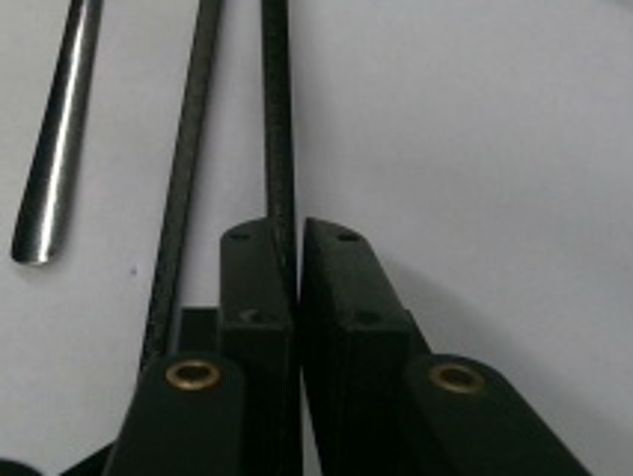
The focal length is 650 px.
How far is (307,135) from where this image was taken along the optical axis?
13.7cm

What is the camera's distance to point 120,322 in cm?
11.8

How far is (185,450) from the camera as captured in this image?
57 mm

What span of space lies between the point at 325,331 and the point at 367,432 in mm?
13

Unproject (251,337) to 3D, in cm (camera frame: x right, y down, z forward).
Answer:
(-0.8, 1.1, 7.3)

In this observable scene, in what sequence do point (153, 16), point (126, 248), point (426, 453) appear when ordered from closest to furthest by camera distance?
1. point (426, 453)
2. point (126, 248)
3. point (153, 16)

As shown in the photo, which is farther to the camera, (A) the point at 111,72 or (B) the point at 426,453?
(A) the point at 111,72

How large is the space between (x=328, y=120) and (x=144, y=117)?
0.039 m

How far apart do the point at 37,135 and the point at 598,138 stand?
0.117m

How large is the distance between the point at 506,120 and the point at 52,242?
9.6 centimetres

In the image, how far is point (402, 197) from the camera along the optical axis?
0.134 metres

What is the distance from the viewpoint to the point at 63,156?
0.424 ft

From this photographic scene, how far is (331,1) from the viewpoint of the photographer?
5.90 inches

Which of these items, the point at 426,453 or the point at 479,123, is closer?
the point at 426,453

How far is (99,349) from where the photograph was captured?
116 mm

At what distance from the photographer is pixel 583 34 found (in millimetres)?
150

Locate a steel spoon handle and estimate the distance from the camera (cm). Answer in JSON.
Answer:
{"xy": [60, 102], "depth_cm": 13.4}

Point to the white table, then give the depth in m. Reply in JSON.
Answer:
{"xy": [557, 165], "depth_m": 0.138}

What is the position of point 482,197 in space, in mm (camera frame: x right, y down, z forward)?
(32, -8, 135)
